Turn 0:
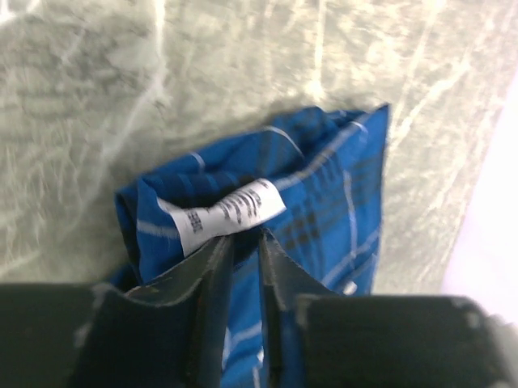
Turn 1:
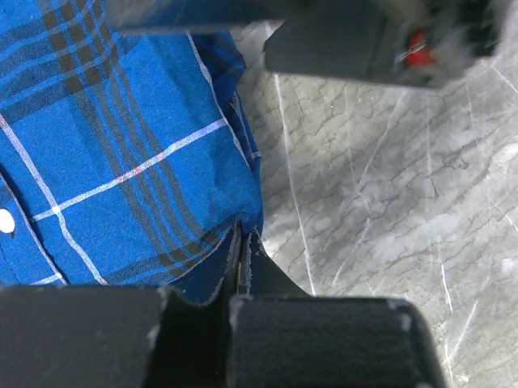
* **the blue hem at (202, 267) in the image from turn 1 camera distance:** 9 centimeters.
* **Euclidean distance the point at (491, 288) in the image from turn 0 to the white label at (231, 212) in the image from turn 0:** 72 centimeters.
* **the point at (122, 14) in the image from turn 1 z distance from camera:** 9 centimeters.
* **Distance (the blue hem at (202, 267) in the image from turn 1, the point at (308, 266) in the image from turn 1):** 11 centimeters.
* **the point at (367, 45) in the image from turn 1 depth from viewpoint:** 13 centimeters.
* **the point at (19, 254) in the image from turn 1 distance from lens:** 21 centimeters.
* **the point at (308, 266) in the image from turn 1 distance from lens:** 19 centimeters.
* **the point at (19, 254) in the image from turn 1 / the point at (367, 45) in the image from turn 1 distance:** 25 centimeters.
